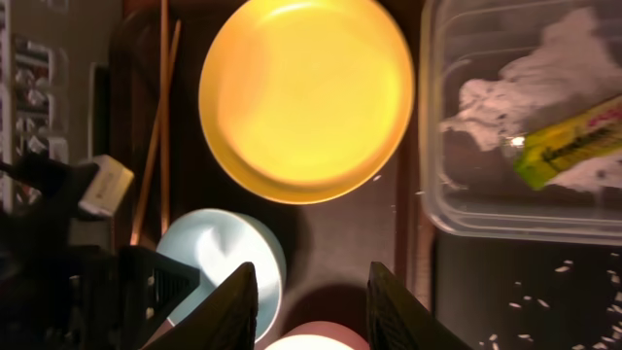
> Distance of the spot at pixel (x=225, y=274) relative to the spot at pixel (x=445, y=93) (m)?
roughly 0.251 m
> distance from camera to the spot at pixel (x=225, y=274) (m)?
roughly 0.301 m
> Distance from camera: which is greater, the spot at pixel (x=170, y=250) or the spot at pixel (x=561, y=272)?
the spot at pixel (x=170, y=250)
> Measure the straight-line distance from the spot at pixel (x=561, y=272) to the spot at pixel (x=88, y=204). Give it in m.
roughly 0.340 m
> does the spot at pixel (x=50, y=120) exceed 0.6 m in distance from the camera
no
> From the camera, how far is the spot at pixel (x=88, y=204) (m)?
roughly 0.206 m
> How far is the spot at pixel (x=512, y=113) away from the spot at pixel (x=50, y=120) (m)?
roughly 0.376 m
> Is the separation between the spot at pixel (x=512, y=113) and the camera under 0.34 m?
yes
